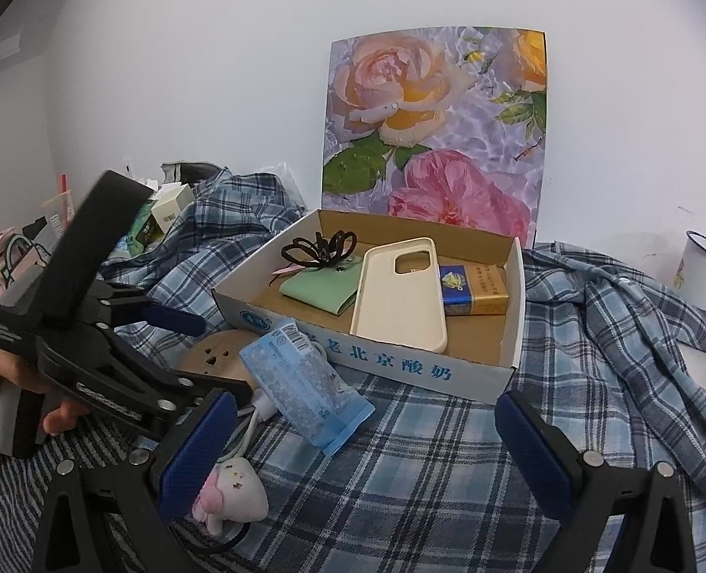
the spot at (x=572, y=87) camera range (centimeters): 25.1
the cigarette pack seen at (x=474, y=288) camera range (centimeters): 25.3
the spot at (x=378, y=91) camera range (centimeters): 35.0
the green cloth pouch seen at (x=319, y=288) camera range (centimeters): 29.0
the cream phone case seen at (x=399, y=294) camera range (centimeters): 26.2
the floral board seen at (x=434, y=133) camera range (centimeters): 33.2
